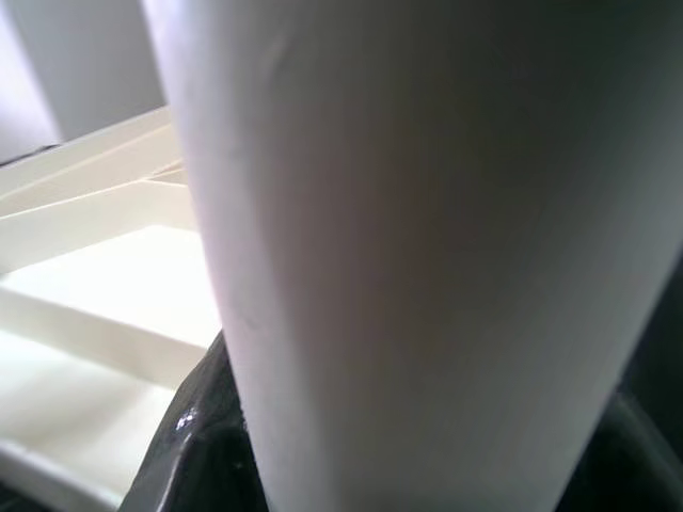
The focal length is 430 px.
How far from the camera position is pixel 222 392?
0.061 metres

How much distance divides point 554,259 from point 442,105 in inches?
0.83

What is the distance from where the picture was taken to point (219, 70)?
4.5 cm

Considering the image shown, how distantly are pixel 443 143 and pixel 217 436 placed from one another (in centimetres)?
4.7

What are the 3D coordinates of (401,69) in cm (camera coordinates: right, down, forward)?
(0.5, -1.6, 3.8)

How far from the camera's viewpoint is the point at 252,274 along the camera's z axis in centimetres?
5.2

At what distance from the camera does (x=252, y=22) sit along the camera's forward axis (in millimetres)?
40

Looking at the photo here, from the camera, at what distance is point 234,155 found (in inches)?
1.90

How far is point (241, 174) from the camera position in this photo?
1.92 inches

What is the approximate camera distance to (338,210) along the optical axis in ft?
0.148

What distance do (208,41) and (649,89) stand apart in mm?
44

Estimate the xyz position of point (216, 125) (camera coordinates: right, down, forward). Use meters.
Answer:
(-0.014, -0.014, 0.048)

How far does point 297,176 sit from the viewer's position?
0.046 m

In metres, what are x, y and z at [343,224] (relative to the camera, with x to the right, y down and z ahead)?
(0.000, -0.003, 0.046)

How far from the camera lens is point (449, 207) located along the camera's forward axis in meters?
0.043

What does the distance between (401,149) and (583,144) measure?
1.8 centimetres
